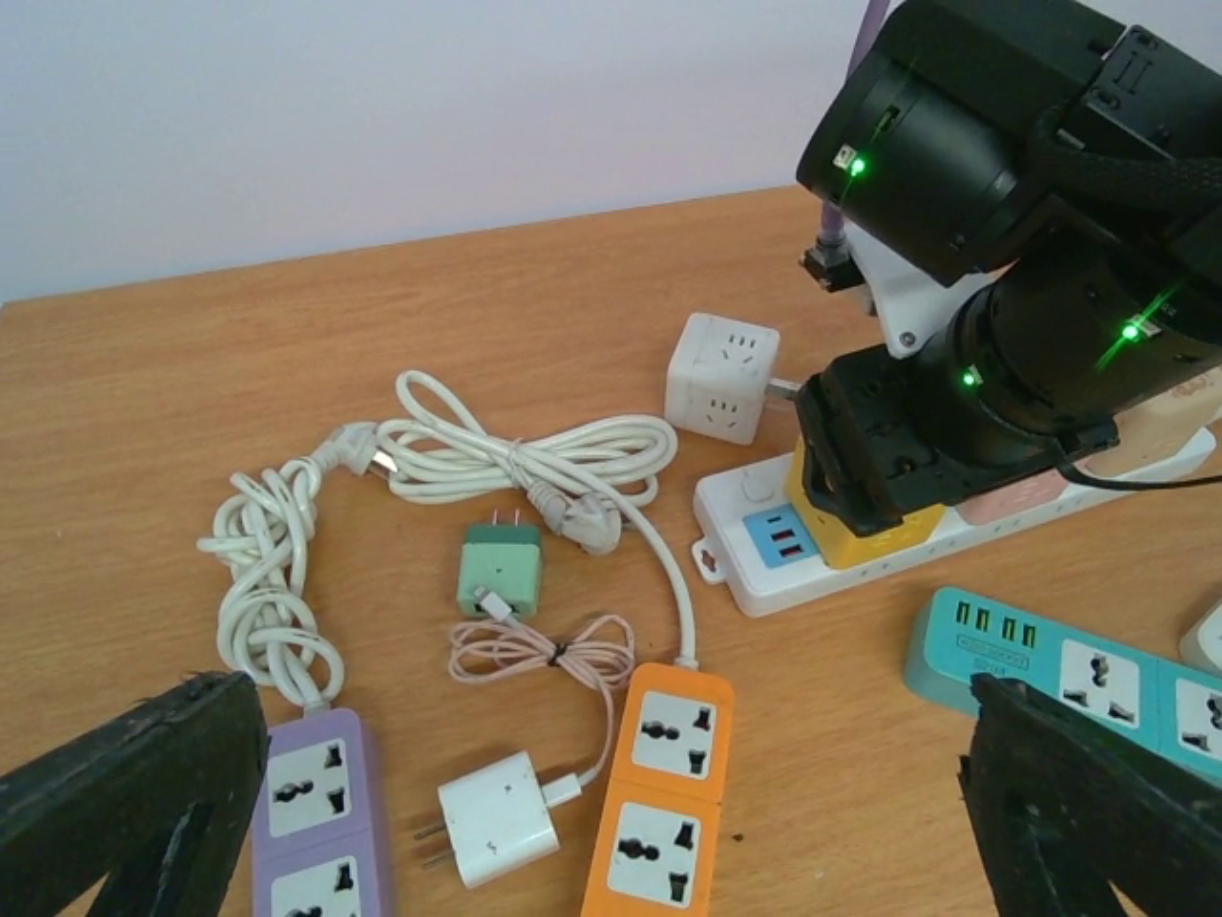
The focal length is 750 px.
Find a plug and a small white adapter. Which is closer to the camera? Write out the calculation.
Plug: at (499, 826), depth ≈ 31.4 cm
Small white adapter: at (718, 373), depth ≈ 43.2 cm
Depths: 31.4 < 43.2
Answer: plug
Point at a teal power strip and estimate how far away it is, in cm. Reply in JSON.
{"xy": [1156, 702], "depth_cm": 33.7}
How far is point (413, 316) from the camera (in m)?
0.549
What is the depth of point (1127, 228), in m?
0.182
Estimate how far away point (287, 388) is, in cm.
50.7
